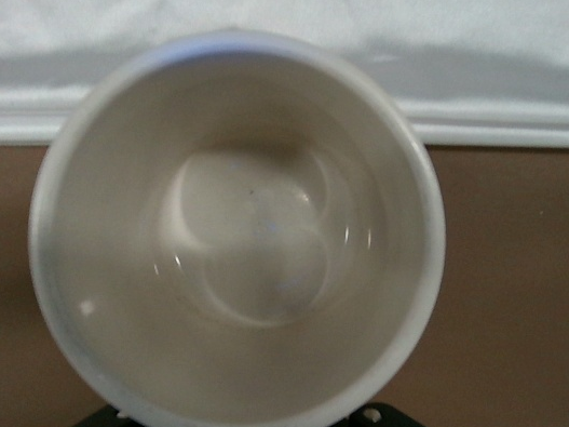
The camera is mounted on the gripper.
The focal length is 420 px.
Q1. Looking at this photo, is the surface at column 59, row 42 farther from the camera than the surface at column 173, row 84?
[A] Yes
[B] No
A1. A

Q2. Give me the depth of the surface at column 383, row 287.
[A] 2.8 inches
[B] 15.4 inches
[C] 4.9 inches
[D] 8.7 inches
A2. C

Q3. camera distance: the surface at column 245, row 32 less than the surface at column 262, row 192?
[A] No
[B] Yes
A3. B

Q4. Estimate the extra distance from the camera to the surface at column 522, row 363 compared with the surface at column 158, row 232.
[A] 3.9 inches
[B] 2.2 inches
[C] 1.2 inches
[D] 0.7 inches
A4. A

